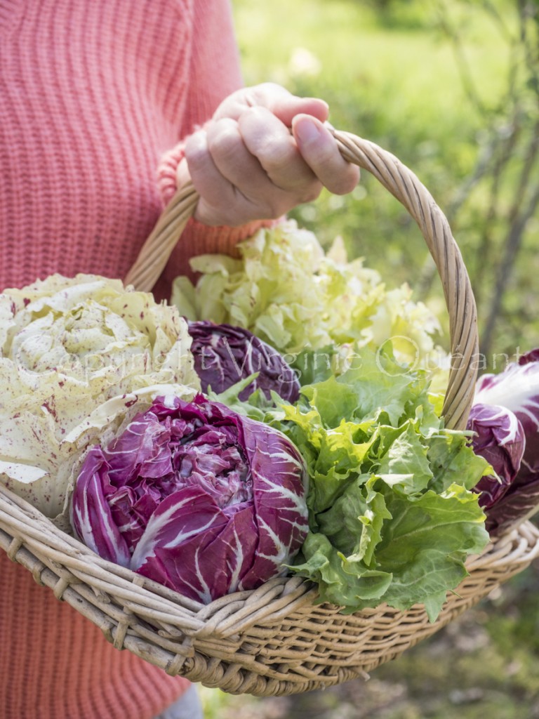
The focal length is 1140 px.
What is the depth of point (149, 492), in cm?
65.4
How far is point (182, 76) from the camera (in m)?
0.880
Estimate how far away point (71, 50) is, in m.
0.821
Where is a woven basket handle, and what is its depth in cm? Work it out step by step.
Location: (432, 239)
Edges: (174, 196), (473, 297)
Apparent size = sqrt((473 - 174)**2 + (297 - 196)**2) = 316 px
True size ~ 19.4 cm
Depth = focal length * true size / apparent size = 1140 * 19.4 / 316 = 70.0 cm
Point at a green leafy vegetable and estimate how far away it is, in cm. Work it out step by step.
Location: (381, 486)
Edges: (357, 352), (432, 620)
Apparent size = sqrt((432 - 357)**2 + (620 - 352)**2) = 278 px
True size ~ 16.5 cm
Depth = focal length * true size / apparent size = 1140 * 16.5 / 278 = 67.7 cm
